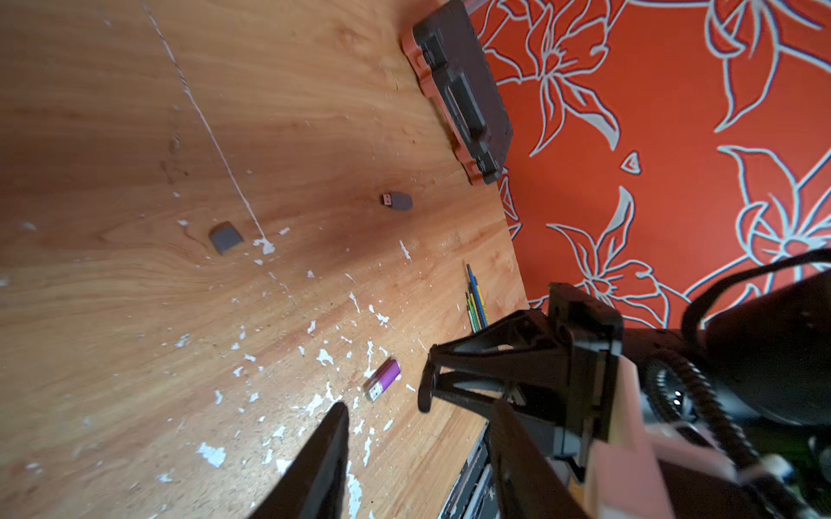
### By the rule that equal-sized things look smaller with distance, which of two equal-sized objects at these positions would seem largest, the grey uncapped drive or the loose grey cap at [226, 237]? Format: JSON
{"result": "the loose grey cap"}

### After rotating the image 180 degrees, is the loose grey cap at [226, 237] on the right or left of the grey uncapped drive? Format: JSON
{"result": "right"}

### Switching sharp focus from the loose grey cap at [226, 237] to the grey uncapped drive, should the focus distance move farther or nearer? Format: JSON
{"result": "farther"}

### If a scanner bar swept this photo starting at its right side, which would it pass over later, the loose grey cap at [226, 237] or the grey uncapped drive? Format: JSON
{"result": "the loose grey cap"}

